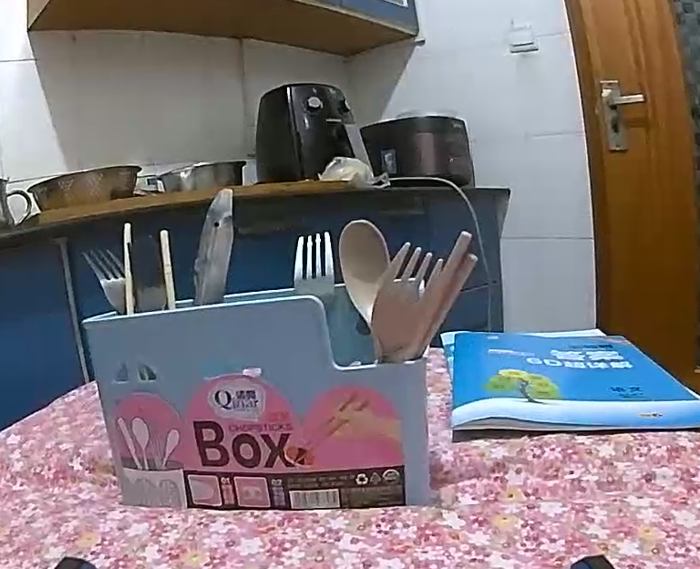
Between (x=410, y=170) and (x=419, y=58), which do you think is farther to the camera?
(x=419, y=58)

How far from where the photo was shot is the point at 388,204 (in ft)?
4.014

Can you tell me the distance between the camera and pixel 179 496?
292 mm

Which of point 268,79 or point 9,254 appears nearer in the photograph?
point 9,254

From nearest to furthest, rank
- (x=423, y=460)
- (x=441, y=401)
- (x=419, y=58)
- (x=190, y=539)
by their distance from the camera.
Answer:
(x=190, y=539), (x=423, y=460), (x=441, y=401), (x=419, y=58)

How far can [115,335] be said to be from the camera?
0.290 meters

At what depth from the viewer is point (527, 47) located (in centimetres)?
149.6

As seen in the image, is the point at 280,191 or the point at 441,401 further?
the point at 280,191

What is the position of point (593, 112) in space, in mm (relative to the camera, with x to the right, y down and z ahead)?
(626, -474, 1323)

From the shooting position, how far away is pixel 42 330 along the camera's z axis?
2.202ft

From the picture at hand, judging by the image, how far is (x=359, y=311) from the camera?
31.6cm

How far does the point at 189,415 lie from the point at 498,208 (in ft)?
4.858

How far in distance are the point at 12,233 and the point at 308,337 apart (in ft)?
1.774

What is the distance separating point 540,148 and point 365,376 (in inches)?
56.71

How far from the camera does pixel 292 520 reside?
0.859 feet

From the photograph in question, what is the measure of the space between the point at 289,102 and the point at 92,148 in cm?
48.1

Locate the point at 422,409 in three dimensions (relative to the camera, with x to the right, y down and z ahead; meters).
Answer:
(0.037, 0.063, 0.279)

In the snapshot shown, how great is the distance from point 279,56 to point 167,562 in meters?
1.669

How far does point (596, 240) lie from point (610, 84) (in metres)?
0.427

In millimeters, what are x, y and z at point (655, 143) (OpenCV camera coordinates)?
(747, -384, 1217)

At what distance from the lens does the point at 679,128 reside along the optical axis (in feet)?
3.867

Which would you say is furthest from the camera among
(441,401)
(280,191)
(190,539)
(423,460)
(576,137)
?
(576,137)

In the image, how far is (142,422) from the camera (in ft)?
0.952
